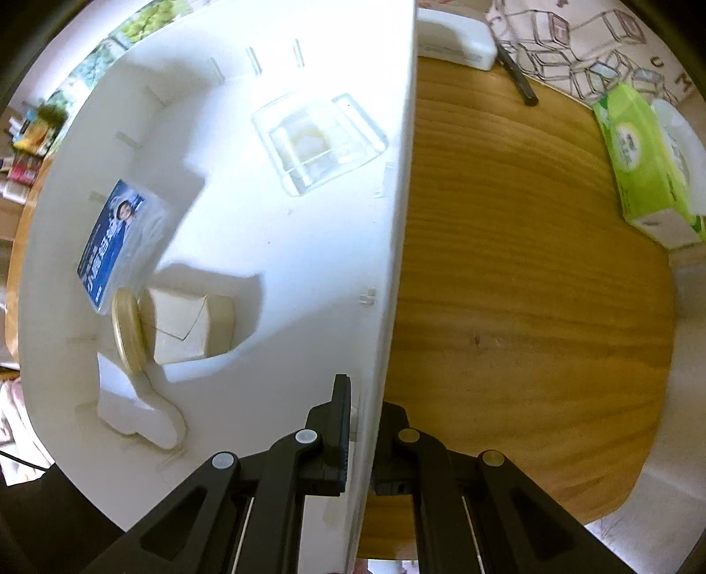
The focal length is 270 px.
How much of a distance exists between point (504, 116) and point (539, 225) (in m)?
0.21

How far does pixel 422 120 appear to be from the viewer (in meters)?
0.34

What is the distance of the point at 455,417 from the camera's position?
1.003ft

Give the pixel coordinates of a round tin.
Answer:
[128,329]

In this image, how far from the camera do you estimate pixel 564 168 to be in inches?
12.53

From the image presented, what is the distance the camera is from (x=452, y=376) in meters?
0.31

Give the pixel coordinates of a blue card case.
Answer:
(117, 243)

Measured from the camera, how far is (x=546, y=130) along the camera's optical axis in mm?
320

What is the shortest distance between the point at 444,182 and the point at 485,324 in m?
0.20

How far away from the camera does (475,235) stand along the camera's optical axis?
1.033 feet

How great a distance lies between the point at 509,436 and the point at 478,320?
168 mm

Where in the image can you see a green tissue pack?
(639, 163)

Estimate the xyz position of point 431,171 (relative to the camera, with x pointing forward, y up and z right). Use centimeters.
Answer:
(33.3, 18.9, 10.1)

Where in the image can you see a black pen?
(516, 74)

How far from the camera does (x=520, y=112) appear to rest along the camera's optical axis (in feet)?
1.06

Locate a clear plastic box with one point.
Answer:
(319, 141)

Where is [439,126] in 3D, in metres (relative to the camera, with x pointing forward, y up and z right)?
(0.336, 0.279, 0.125)

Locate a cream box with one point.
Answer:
[190,326]

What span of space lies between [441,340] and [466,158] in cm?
26.3

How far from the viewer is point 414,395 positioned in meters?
0.31
